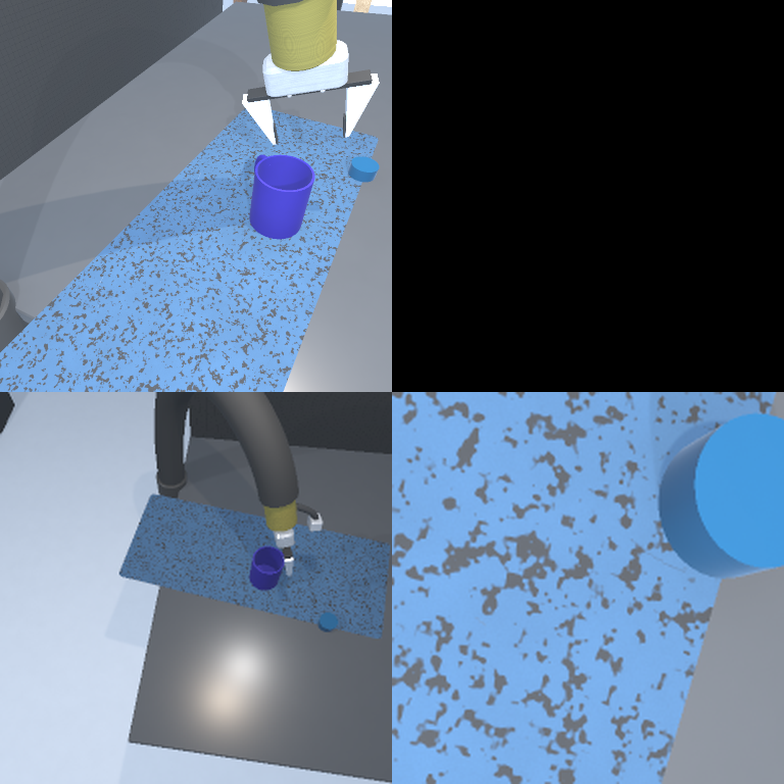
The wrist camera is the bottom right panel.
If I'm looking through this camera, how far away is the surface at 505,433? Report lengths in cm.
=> It's 23.5 centimetres away.
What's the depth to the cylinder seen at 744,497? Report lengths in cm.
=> I'd say 23.8 centimetres.
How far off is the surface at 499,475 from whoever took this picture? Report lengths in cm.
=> About 23.3 centimetres from the camera.
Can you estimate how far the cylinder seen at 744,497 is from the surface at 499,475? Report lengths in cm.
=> They're about 6.8 centimetres apart.
